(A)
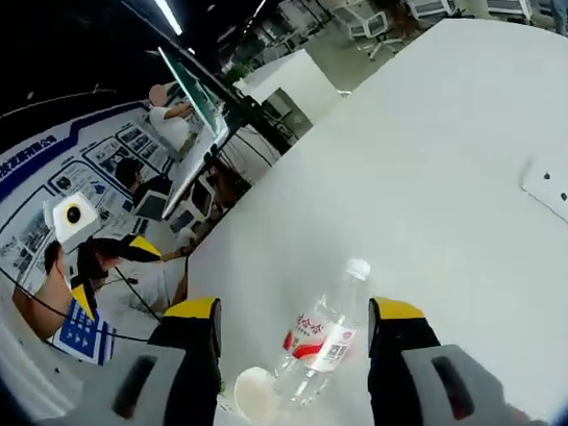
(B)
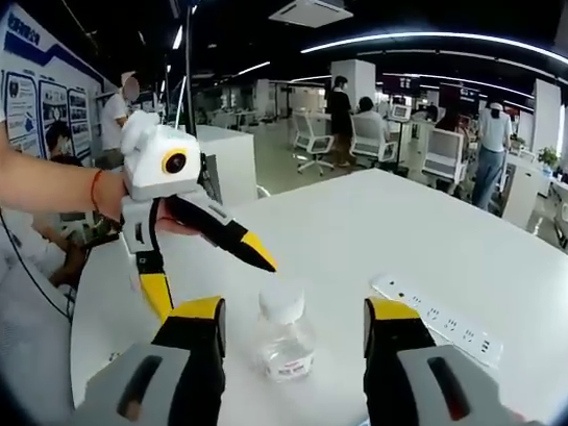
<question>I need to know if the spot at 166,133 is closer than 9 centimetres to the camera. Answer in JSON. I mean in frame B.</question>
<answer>{"estimate": false}</answer>
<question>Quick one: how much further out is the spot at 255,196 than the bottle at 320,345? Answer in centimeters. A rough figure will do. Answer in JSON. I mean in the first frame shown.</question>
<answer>{"estimate_cm": 34}</answer>
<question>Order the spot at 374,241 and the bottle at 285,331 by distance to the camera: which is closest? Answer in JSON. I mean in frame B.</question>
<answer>{"estimate": "bottle at 285,331"}</answer>
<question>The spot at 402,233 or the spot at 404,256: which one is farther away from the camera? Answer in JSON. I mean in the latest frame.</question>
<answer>{"estimate": "spot at 402,233"}</answer>
